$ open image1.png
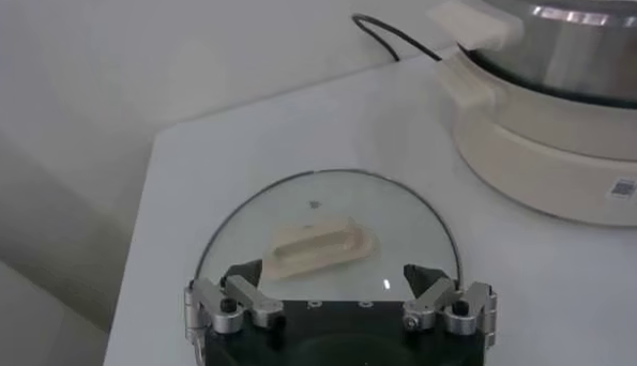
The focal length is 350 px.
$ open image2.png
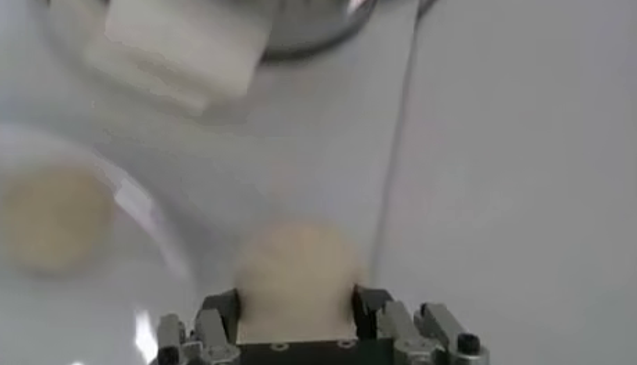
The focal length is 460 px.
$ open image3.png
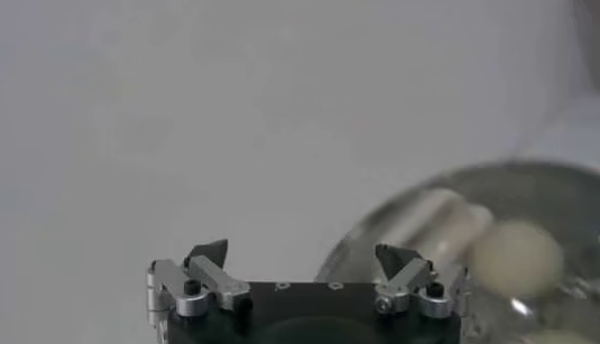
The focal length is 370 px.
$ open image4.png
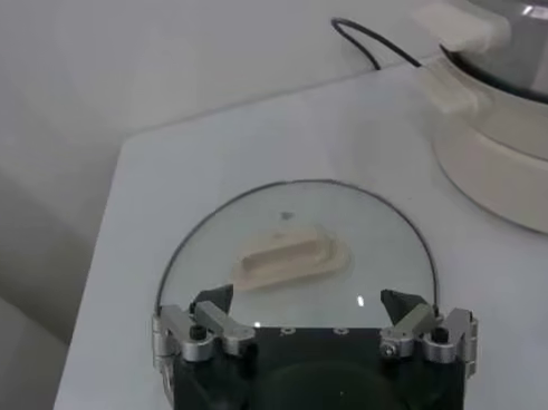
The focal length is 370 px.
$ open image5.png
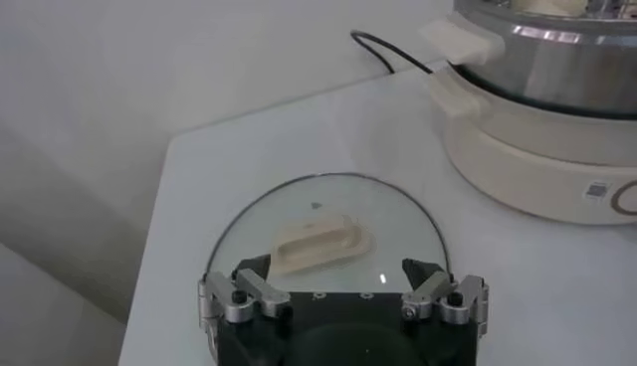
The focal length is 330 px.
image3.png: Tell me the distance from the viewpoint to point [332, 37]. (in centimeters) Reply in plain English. The depth is 57.4 centimetres.
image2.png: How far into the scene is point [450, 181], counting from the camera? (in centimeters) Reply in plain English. It's about 57.6 centimetres away.
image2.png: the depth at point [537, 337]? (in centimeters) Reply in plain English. 61.8 centimetres or so.
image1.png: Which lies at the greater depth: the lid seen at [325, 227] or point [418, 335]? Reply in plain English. Farther: the lid seen at [325, 227]
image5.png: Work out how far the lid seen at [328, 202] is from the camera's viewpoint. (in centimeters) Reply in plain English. The camera is 42.7 centimetres from the lid seen at [328, 202].
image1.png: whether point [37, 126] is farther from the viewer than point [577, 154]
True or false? true
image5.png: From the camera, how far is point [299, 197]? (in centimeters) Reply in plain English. Close to 44.4 centimetres.
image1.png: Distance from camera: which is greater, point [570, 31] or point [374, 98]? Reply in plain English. Point [374, 98], I'd say.
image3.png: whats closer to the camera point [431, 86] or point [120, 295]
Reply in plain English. That's point [120, 295].
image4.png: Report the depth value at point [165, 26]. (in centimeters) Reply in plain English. It's 52.6 centimetres away.
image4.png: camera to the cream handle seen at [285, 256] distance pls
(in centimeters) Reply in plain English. The depth is 34.2 centimetres.
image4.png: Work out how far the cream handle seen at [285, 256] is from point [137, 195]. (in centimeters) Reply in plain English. Roughly 27.2 centimetres in a straight line.
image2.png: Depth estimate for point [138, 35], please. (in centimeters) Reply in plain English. Looks like 22.6 centimetres.
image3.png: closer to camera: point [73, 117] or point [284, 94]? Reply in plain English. Point [73, 117] is nearer.
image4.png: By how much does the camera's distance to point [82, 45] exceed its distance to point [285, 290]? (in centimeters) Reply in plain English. by 17.0 centimetres
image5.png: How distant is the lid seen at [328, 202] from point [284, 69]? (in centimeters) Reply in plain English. 28.9 centimetres or so.
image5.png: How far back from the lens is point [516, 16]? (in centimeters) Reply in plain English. Roughly 25.7 centimetres.
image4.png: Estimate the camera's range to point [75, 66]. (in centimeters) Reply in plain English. 53.9 centimetres or so.
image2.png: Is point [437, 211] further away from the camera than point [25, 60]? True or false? true
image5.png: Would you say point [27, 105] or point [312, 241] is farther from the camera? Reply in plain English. Point [27, 105] lies farther out.
